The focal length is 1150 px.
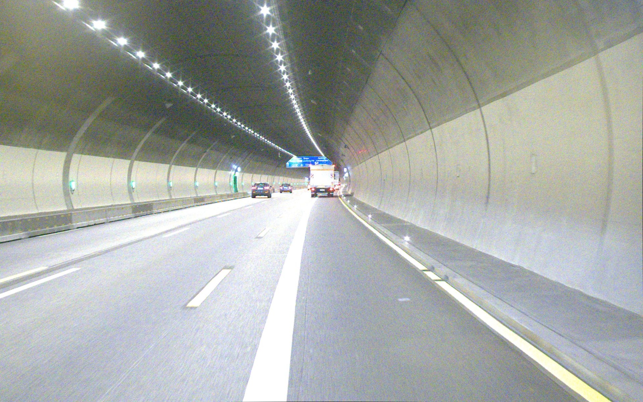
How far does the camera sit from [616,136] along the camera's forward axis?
47.3 feet

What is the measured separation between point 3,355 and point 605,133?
331 inches

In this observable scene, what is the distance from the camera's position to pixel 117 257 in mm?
22885

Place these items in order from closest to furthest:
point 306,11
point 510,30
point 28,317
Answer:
point 28,317 → point 510,30 → point 306,11

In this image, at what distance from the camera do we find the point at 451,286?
16937 mm

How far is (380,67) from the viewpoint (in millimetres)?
39274

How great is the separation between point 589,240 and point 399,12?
1282 cm

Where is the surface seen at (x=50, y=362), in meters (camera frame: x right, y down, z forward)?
(-2.25, 1.38, 9.58)

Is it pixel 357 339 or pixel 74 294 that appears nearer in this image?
pixel 357 339

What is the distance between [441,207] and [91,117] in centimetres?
2858

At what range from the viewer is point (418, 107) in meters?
37.5

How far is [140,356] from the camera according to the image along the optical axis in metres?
10.0

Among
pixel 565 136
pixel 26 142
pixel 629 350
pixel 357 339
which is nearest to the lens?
pixel 629 350

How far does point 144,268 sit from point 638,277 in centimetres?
991

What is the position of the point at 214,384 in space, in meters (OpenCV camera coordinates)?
(-0.78, 1.40, 8.58)

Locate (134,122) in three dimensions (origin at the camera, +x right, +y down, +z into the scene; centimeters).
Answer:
(-1126, -449, 6992)

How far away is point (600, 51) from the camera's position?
14.4 meters

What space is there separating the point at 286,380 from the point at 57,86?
1627 inches

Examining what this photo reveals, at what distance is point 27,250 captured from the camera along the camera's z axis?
82.8ft

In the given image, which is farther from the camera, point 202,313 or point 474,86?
point 474,86

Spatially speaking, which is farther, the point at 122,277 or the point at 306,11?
the point at 306,11

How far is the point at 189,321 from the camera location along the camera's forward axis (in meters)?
12.5

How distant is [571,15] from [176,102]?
60.2 meters
